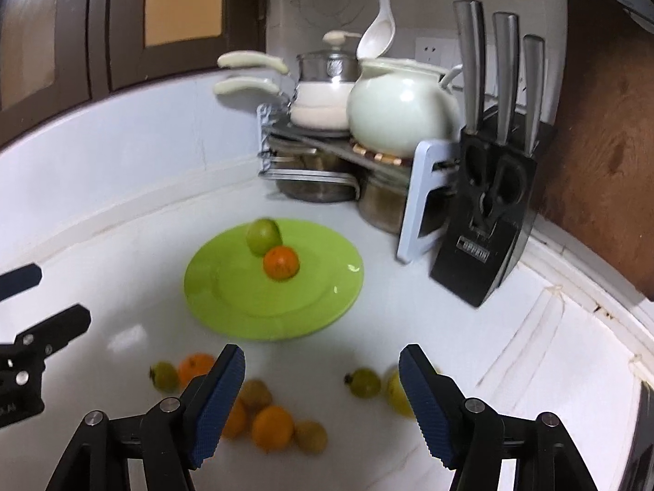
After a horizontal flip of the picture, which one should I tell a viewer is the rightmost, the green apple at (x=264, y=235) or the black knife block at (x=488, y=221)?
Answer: the green apple
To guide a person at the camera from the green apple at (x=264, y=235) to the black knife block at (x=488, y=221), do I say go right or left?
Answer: right
